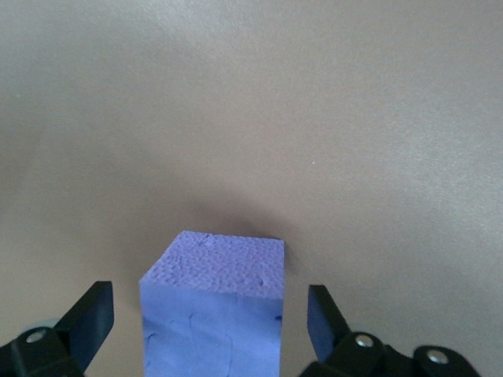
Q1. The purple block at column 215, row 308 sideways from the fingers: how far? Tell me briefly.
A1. Best guess: 0.4cm right.

